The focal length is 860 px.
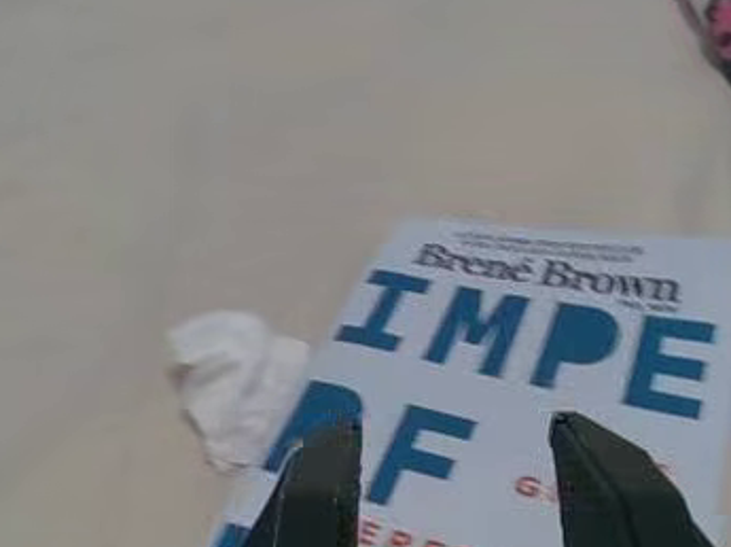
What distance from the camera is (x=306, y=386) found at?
307 millimetres

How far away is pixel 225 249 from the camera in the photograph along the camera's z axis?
0.37 m

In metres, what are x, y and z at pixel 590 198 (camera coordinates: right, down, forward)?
(0.101, -0.033, 0.393)

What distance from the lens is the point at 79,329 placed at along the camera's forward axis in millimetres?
339

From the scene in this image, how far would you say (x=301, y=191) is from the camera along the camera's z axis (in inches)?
15.44

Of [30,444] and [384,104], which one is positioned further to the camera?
[384,104]

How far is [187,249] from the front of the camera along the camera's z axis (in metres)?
0.37

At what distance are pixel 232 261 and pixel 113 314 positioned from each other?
0.05 meters

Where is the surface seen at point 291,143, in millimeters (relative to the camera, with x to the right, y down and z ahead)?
(-35, -61, 415)

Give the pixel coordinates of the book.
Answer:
[532, 431]

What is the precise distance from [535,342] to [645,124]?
17.4 cm

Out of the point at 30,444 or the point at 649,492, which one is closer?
the point at 649,492

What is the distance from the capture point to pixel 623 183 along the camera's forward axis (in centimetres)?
40.0

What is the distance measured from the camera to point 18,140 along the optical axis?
414mm

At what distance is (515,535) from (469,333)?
0.278 feet

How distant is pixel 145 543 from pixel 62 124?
22.7 cm

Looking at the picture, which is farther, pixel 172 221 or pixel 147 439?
pixel 172 221

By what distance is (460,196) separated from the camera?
391mm
